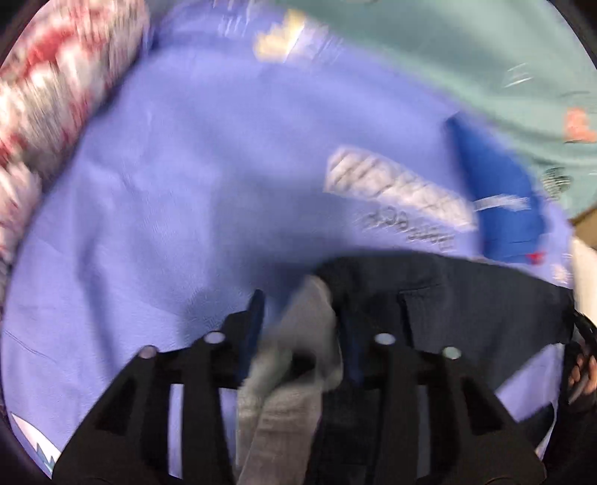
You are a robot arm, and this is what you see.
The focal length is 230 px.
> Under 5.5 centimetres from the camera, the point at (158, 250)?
No.
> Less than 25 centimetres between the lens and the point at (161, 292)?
Yes.
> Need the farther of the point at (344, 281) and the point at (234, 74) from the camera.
The point at (234, 74).
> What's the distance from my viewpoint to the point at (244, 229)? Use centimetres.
Approx. 14.9 centimetres.
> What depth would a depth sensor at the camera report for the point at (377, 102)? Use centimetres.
Approx. 21.7 centimetres.
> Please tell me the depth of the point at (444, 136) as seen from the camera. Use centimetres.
Approx. 24.7 centimetres.
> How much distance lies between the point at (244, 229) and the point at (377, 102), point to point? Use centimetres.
Approx. 20.5 centimetres.
